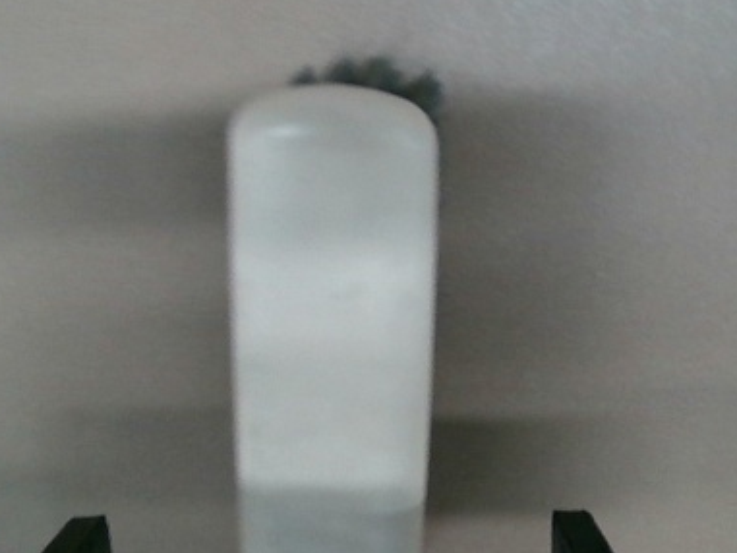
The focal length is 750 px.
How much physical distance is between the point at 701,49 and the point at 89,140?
14.6 cm

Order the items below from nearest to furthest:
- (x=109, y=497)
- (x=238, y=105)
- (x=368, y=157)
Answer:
(x=368, y=157) < (x=238, y=105) < (x=109, y=497)

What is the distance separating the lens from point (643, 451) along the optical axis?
19.0 centimetres

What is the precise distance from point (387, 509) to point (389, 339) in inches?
1.43

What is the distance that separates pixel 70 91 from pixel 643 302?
5.88 inches

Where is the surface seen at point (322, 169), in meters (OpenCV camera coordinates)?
(-0.008, -0.019, 0.134)

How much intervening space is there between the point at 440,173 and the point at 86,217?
0.299 feet

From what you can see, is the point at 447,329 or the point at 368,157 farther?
the point at 447,329

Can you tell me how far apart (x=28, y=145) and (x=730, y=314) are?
0.178 m

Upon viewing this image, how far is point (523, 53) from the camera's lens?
0.168 meters

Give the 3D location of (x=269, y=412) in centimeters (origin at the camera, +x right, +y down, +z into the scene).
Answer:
(-1.9, 2.7, 14.8)

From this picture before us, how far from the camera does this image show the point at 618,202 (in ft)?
0.571

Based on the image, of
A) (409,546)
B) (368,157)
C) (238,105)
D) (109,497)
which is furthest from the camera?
(109,497)

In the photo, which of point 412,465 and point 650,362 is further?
point 650,362

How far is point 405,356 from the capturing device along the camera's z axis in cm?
14.5

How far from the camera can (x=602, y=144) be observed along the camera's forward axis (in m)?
0.171

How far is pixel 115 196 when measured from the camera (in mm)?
190

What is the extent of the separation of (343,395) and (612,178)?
0.082 meters

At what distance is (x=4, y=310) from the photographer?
0.203 meters

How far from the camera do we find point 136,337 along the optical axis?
200 millimetres

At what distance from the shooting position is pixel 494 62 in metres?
0.169

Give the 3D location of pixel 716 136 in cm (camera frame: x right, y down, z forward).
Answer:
(7.9, -3.2, 16.7)

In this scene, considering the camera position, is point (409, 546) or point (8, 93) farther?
point (8, 93)
